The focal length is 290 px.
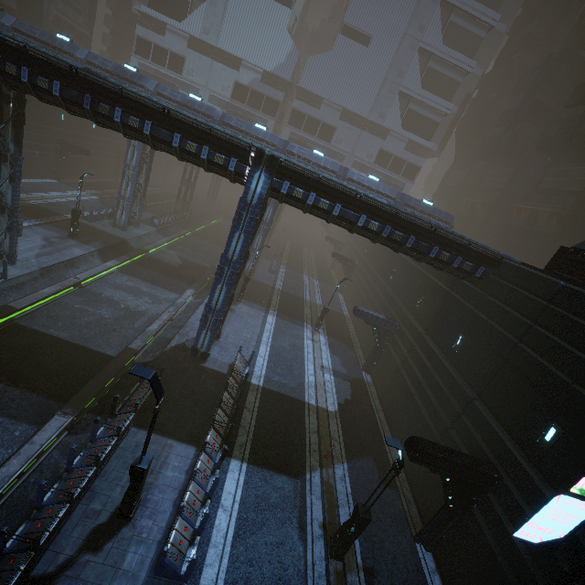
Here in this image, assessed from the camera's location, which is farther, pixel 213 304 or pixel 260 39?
pixel 260 39

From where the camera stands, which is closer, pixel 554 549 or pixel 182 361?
pixel 554 549

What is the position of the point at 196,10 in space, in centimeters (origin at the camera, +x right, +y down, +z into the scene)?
(-1428, -4176, 4331)

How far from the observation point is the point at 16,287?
17594mm

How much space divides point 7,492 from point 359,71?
57.6 meters

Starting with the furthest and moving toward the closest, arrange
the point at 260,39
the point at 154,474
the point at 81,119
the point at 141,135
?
the point at 260,39, the point at 81,119, the point at 141,135, the point at 154,474

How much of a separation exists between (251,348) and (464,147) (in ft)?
170

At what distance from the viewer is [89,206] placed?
32750 mm

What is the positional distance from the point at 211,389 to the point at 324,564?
28.9 feet

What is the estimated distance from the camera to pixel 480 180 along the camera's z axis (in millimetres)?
45062

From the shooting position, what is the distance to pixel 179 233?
1481 inches

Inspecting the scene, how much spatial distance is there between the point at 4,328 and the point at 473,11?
65.0 metres

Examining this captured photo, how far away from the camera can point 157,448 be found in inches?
465

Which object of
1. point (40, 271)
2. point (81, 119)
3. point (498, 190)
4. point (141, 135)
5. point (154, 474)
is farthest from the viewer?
point (498, 190)

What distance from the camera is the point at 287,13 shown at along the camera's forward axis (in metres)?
43.1

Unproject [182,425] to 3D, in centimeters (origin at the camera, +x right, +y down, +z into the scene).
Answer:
(-495, 597, 1313)

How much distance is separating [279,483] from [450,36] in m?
61.1

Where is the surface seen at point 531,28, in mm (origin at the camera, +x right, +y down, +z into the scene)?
(35471, -39133, 43406)

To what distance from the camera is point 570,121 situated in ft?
94.2

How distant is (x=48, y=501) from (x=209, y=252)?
31.4 metres

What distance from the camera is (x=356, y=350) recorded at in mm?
26719

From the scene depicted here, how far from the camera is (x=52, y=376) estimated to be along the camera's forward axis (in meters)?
14.0

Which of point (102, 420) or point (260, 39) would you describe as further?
point (260, 39)
